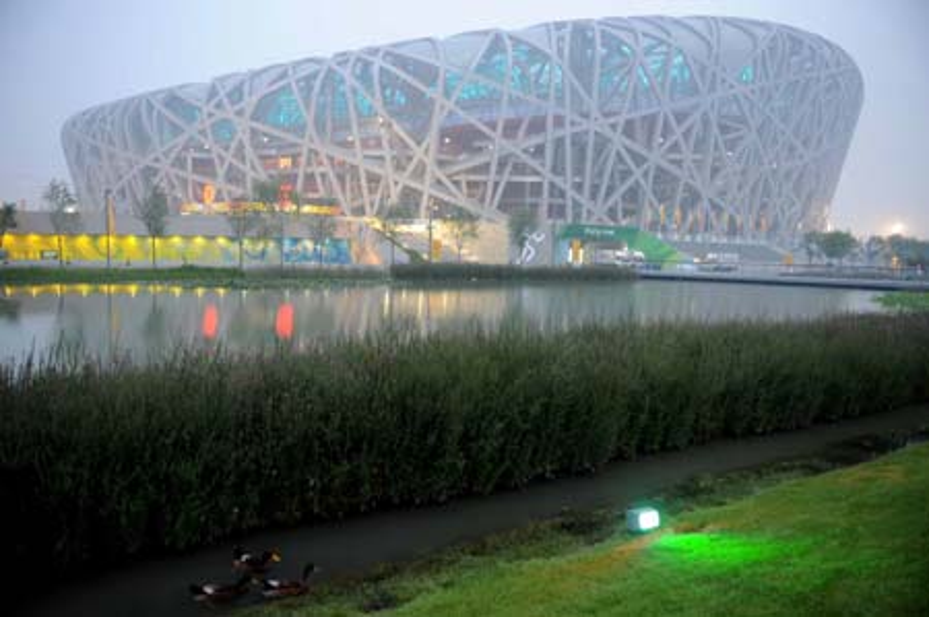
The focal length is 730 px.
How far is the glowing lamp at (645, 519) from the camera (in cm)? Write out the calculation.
Opposite edges: (625, 519), (660, 519)
Physical span ≈ 24.9 cm
Apparent span = 660 - 625 = 35 px
Depth = focal length * physical span / apparent span = 730 * 24.9 / 35 = 519.3 cm
